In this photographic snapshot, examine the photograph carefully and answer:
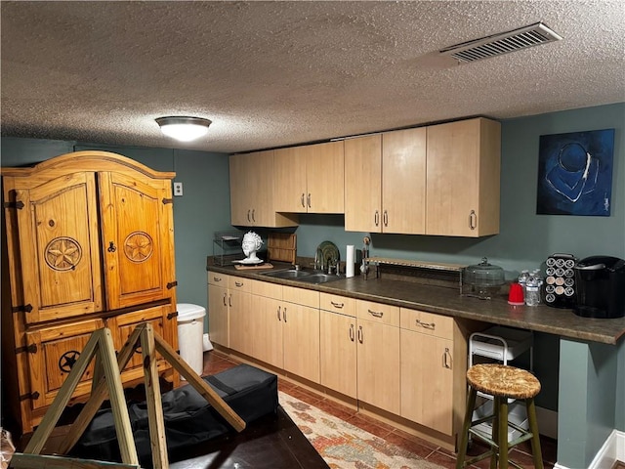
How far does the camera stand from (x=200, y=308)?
13.8ft

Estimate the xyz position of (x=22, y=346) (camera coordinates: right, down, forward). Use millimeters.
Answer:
(-1956, 755, 2869)

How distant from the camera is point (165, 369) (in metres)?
3.57

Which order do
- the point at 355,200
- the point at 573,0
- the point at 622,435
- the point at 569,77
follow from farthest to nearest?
the point at 355,200 → the point at 622,435 → the point at 569,77 → the point at 573,0

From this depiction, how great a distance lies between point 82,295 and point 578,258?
3.44 metres

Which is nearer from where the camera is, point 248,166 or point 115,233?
point 115,233

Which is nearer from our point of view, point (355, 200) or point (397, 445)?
point (397, 445)

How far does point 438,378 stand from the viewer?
2.80 meters

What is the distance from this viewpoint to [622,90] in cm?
226

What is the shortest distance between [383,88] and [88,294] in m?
2.54

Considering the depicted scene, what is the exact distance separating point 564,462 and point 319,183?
2.69m

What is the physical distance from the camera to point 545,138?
9.37 feet

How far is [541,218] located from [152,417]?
2.73 meters

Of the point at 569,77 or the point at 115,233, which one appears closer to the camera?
the point at 569,77

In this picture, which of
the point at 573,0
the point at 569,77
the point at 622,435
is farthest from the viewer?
the point at 622,435

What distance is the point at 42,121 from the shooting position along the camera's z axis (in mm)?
2773

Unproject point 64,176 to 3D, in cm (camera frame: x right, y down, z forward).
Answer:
(-174, -41, 298)

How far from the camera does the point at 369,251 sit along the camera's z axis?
396cm

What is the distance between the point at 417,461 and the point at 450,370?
608 millimetres

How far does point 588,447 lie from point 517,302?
87 cm

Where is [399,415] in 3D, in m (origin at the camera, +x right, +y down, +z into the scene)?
(0.63, 1.30, 3.04)

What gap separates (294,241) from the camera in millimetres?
4684

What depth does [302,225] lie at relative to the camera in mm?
4621
